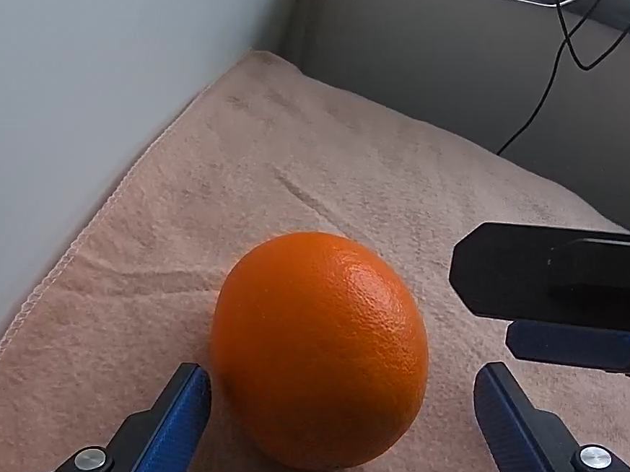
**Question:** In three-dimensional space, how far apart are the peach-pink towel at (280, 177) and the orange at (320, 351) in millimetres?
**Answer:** 138

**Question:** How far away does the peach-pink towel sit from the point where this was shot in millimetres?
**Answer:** 223

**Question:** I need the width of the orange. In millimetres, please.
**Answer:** 59

